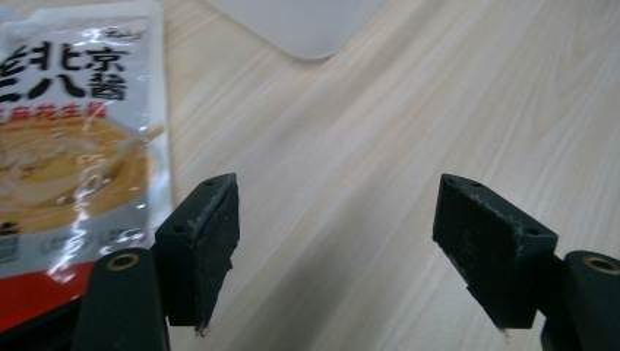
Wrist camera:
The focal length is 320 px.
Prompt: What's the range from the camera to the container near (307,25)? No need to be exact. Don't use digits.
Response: eight inches

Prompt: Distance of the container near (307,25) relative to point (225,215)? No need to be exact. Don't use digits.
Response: six inches

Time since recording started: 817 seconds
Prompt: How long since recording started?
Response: It has been 817 seconds since recording started.

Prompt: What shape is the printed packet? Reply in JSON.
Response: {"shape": "rectangular"}

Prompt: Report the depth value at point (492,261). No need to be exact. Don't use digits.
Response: three inches

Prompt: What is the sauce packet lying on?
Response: A light wood-grain surface.

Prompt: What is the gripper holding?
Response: The gripper isn't holding anything; its jaws are open and empty.

